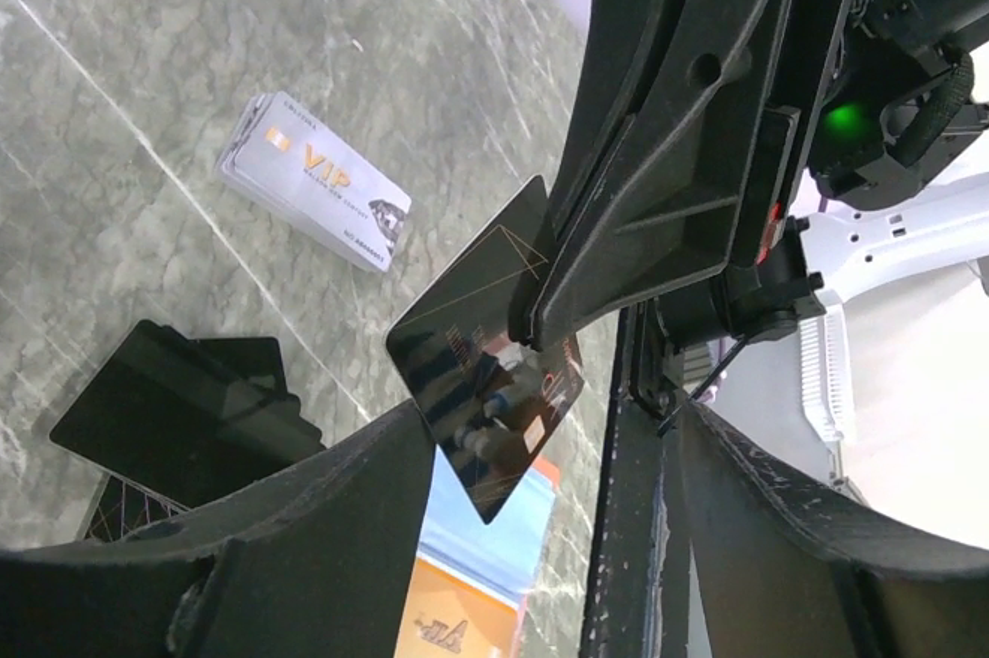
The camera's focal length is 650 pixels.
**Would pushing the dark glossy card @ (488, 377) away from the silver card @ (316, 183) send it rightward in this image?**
Yes

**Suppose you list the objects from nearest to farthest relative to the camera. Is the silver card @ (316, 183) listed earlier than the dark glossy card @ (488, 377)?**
No

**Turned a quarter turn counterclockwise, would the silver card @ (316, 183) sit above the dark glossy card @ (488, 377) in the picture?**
No

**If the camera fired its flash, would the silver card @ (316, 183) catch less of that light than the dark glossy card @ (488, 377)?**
Yes

